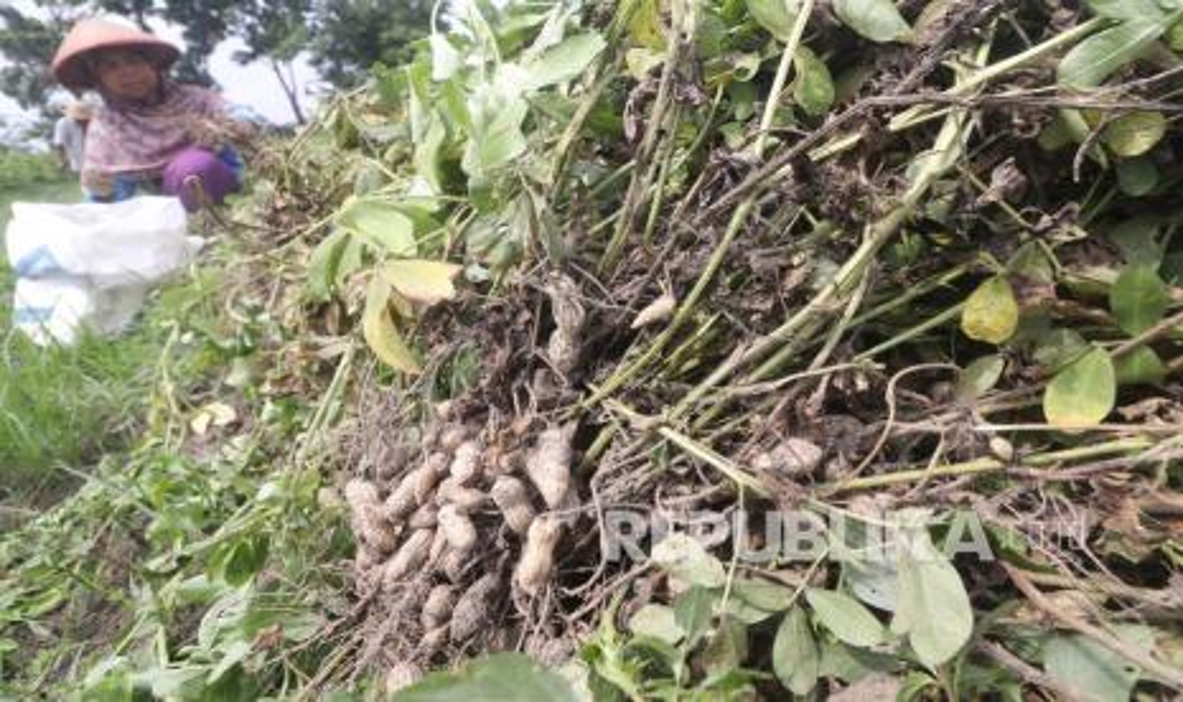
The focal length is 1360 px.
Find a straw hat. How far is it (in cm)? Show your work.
Location: (105, 39)
Edges: (54, 59), (179, 49)
Apparent size = √((179 - 54)² + (59 - 49)²) = 125 px
Physical size ≈ 38.2 cm
Distance = focal length · physical size / apparent size = 1360 · 38.2 / 125 = 415.6 cm
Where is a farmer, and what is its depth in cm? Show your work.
Location: (146, 118)
Edges: (72, 29), (214, 199)
Apparent size = √((214 - 72)² + (199 - 29)²) = 222 px
Physical size ≈ 68.7 cm
Distance = focal length · physical size / apparent size = 1360 · 68.7 / 222 = 420.9 cm
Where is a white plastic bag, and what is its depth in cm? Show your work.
Location: (72, 309)
Edges: (13, 311), (141, 306)
Apparent size = √((141 - 13)² + (311 - 306)²) = 128 px
Physical size ≈ 32.2 cm
Distance = focal length · physical size / apparent size = 1360 · 32.2 / 128 = 342.1 cm
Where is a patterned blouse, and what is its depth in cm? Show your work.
Location: (146, 130)
Edges: (82, 164), (220, 97)
Apparent size = √((220 - 82)² + (164 - 97)²) = 153 px
Physical size ≈ 47.2 cm
Distance = focal length · physical size / apparent size = 1360 · 47.2 / 153 = 419.6 cm
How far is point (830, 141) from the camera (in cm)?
194.4
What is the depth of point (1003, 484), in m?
1.854
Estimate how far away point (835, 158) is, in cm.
193.9
